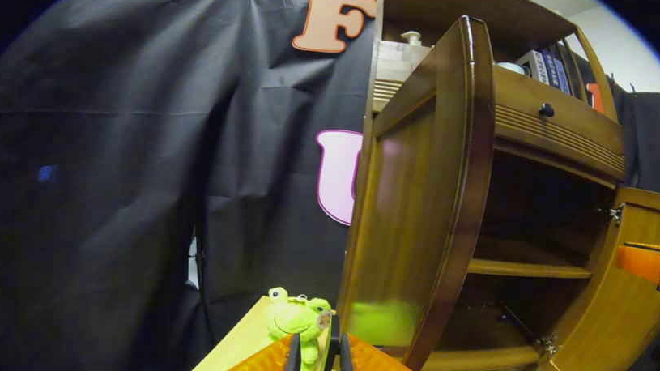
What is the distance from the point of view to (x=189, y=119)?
0.476 metres

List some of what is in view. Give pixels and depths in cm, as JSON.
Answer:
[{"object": "green plush frog", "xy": [292, 321], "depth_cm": 42.3}]

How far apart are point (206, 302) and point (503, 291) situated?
90.8cm

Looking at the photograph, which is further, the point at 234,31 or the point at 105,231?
the point at 234,31

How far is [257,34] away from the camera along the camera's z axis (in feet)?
2.220

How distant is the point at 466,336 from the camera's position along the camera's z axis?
48.5 cm

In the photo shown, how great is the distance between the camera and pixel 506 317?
54.4 cm

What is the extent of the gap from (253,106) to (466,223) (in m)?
0.672

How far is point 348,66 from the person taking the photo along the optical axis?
71.5 cm

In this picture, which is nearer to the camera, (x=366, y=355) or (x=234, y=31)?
(x=366, y=355)

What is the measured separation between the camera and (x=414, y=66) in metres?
0.319

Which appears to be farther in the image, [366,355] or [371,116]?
[371,116]

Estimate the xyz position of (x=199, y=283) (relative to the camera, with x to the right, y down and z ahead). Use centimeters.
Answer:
(-35.3, 28.7, 58.5)

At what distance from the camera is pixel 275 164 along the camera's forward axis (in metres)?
0.676

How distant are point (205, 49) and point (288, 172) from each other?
0.459 metres

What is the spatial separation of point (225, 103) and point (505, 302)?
105.0 centimetres

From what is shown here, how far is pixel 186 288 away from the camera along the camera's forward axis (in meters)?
0.561

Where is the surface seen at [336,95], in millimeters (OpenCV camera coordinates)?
(19, -300, 721)
